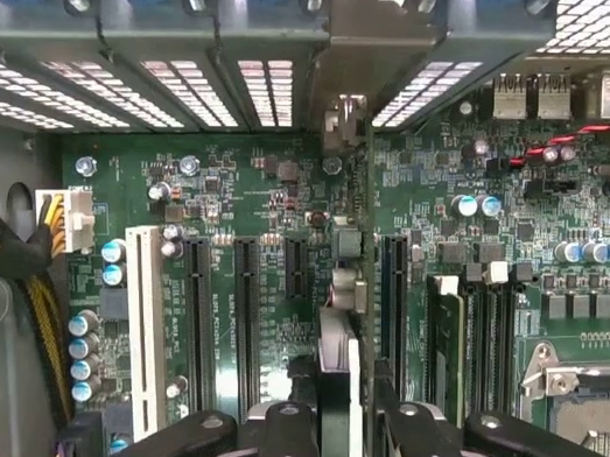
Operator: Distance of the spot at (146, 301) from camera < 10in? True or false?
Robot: true
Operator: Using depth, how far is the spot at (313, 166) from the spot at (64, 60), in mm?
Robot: roughly 111mm
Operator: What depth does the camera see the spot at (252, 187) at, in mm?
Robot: roughly 191mm
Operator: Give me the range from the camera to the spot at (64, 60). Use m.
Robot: roughly 0.094m
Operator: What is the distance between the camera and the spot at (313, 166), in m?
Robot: roughly 0.192m
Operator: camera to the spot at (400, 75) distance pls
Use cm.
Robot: roughly 10.8cm
